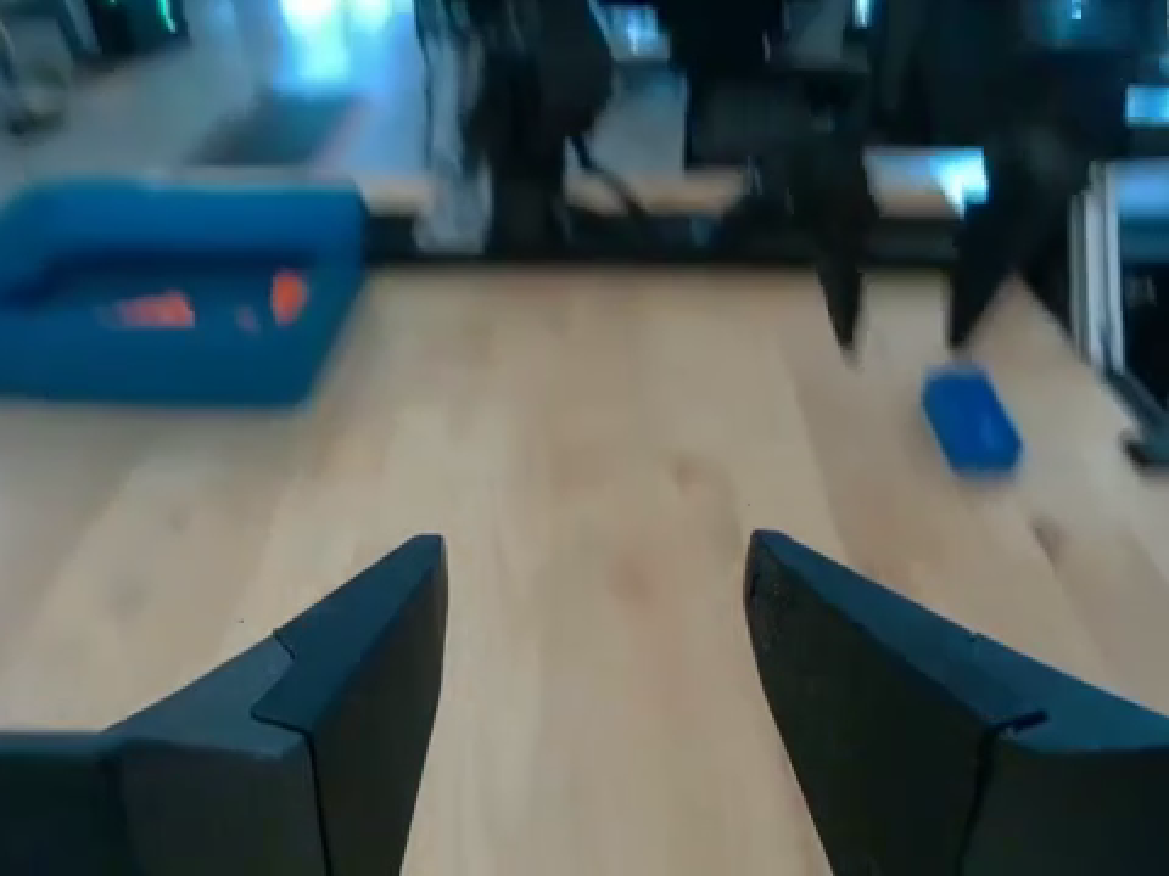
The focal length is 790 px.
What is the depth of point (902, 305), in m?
0.537
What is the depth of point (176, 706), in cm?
6.3
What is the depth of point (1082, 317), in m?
0.495
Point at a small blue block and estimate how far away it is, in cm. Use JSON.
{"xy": [968, 414], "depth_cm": 41.8}
